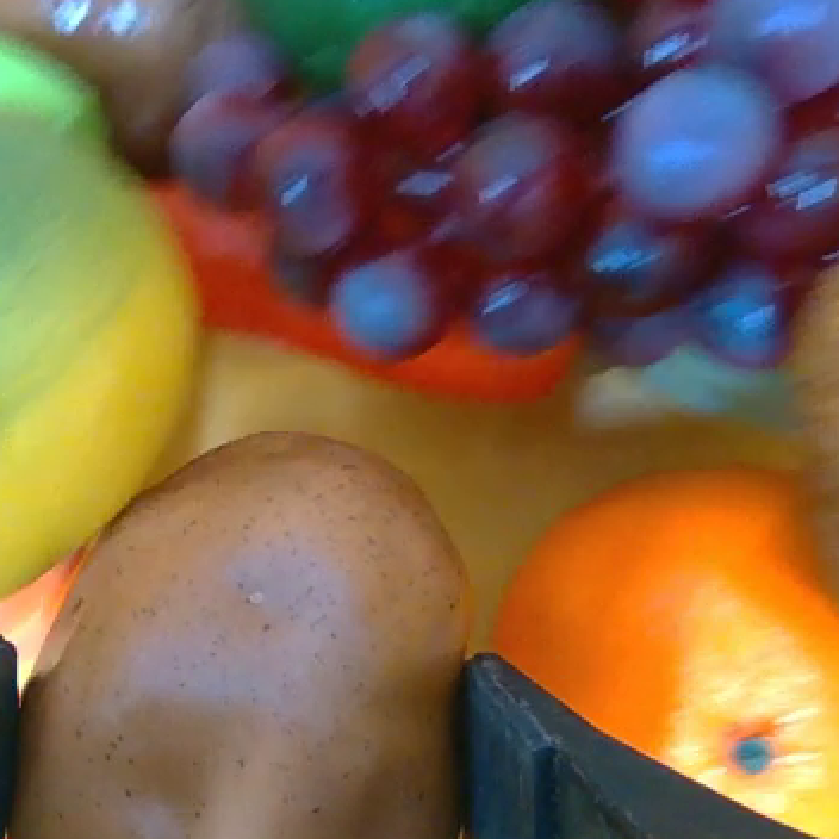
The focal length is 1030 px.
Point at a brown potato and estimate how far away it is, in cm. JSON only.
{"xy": [234, 794], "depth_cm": 12.0}
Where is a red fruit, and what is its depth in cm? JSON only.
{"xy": [418, 67], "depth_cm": 15.2}
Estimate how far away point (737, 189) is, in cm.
13.5
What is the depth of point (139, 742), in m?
0.126
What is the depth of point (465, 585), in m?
0.142
